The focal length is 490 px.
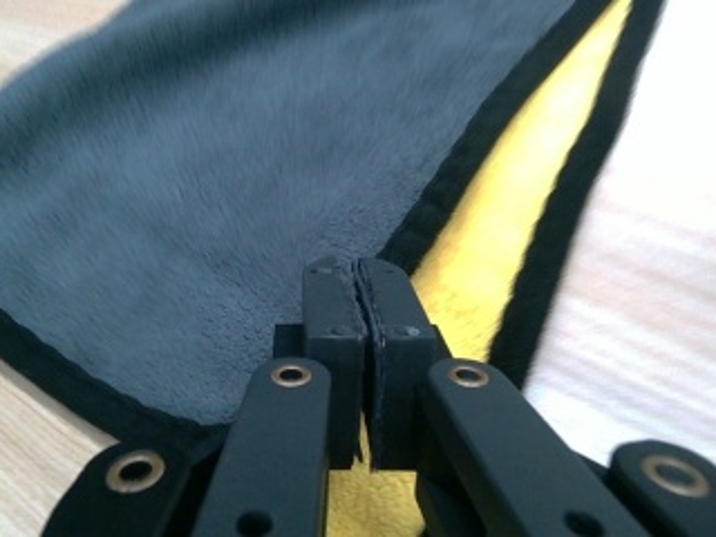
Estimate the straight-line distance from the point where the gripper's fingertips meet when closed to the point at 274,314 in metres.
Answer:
0.018

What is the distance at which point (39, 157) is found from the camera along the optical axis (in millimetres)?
161

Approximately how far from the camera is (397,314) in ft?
0.263

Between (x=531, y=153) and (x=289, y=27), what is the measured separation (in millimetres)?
98

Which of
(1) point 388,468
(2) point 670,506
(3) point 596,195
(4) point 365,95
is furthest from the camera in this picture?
(4) point 365,95

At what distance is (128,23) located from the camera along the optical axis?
0.544 ft

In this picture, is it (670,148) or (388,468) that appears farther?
(670,148)

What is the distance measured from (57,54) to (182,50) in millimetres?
45

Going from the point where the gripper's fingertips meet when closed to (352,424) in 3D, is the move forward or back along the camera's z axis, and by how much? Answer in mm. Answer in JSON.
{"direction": "back", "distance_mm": 36}

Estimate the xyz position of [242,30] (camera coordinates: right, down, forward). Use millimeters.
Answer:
(-42, -88, 175)

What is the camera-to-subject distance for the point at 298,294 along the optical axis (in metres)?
0.117

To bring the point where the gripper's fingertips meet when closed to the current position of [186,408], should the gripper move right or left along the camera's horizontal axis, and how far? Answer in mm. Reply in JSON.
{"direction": "left", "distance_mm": 33}

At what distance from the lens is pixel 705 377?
4.58 inches

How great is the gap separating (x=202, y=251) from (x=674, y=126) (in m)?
0.144

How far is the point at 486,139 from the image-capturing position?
0.153 meters

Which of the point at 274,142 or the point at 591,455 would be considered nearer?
the point at 591,455

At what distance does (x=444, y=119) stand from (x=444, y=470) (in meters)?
0.118

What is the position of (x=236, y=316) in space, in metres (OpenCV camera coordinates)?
(-0.029, 0.012, 0.114)

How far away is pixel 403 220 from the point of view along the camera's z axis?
0.420 feet

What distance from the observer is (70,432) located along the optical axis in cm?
11.7

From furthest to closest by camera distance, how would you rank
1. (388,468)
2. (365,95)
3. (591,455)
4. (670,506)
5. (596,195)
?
(365,95)
(596,195)
(591,455)
(388,468)
(670,506)

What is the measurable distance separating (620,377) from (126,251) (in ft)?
0.437

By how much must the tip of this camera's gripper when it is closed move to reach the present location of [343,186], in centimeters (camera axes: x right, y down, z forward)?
(-0.2, -3.0, 2.9)

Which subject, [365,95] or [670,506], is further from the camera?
[365,95]

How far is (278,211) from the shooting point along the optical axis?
13.9cm

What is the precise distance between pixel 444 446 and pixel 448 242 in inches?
3.00

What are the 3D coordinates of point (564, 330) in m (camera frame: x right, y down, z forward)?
(0.050, 0.015, 0.124)
